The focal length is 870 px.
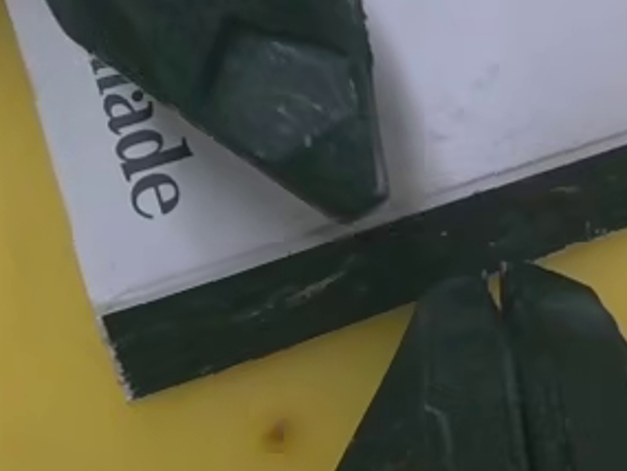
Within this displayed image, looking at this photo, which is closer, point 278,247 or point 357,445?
point 357,445

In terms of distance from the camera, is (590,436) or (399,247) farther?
(399,247)

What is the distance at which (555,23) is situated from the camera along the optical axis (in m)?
0.108

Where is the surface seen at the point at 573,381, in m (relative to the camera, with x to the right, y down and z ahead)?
(0.022, 0.012, 0.070)

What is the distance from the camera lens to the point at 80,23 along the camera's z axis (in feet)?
0.272

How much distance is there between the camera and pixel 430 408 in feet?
0.230

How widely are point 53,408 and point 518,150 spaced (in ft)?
0.207

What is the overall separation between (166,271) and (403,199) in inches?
1.12

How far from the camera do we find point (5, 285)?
0.113 meters

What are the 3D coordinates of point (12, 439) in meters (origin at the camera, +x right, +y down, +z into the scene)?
(-0.034, 0.023, 0.105)

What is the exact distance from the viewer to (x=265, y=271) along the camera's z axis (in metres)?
0.100

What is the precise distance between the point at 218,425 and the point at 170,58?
4.4cm

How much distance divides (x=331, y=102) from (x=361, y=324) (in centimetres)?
3.1

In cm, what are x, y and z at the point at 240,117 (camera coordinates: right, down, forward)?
(-0.7, -1.2, 8.7)

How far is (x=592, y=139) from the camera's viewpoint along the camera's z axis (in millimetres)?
103

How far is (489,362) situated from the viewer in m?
0.075

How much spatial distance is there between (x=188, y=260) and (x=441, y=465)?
0.045 metres

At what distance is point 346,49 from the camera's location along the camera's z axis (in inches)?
3.35

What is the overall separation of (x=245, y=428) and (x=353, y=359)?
0.048 ft

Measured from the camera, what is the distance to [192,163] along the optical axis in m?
0.103
